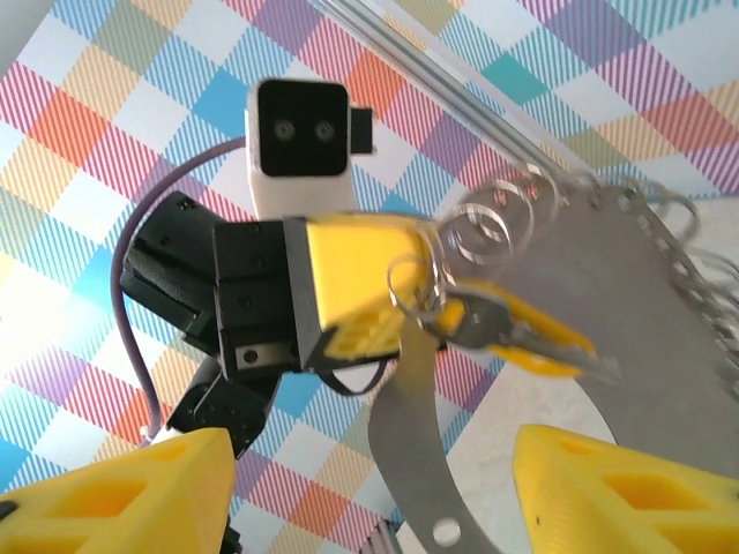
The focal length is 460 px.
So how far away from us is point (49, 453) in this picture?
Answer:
738 mm
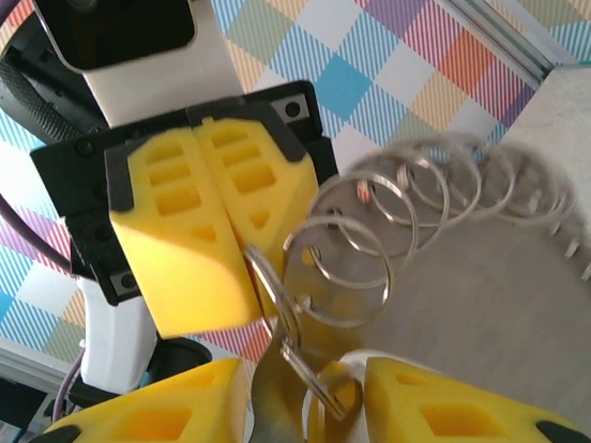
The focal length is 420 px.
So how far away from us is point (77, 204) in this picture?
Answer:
141 mm
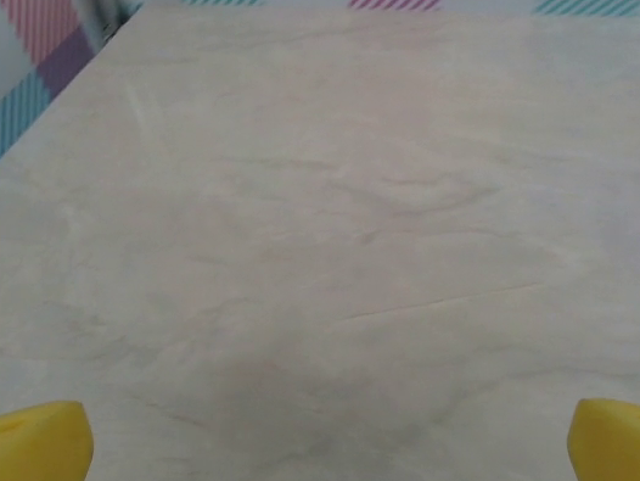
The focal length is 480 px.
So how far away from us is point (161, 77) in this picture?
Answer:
384 mm
